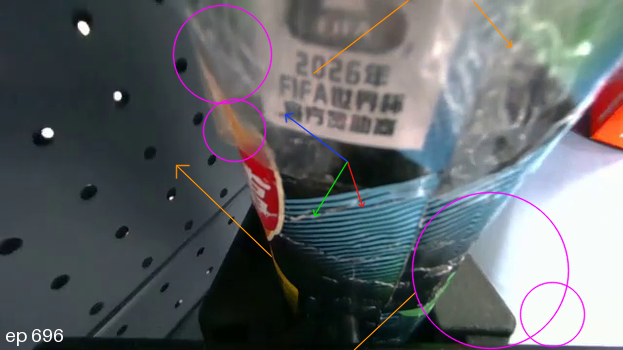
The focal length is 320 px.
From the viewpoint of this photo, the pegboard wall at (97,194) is 10.1 cm away.
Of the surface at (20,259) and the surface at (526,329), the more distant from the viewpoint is the surface at (526,329).
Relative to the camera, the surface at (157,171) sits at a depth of 11.8 cm.
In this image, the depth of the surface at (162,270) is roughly 14.4 cm.
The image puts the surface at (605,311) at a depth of 20.4 cm.
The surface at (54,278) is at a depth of 10.0 cm.
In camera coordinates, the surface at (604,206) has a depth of 26.8 cm.
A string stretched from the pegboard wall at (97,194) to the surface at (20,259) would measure 2.6 cm.
